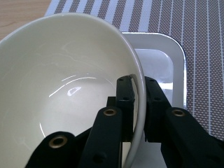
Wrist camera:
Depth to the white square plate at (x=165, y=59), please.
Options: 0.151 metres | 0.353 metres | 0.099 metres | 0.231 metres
0.151 metres
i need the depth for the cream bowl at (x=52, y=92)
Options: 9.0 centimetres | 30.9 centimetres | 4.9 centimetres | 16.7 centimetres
16.7 centimetres
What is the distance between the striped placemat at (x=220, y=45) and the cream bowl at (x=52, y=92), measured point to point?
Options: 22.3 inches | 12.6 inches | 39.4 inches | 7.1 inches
7.1 inches
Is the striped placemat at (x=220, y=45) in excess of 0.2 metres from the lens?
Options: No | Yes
No
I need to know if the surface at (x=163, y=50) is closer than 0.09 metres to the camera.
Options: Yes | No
No
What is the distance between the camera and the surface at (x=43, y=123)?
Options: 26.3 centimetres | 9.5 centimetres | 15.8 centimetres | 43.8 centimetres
15.8 centimetres
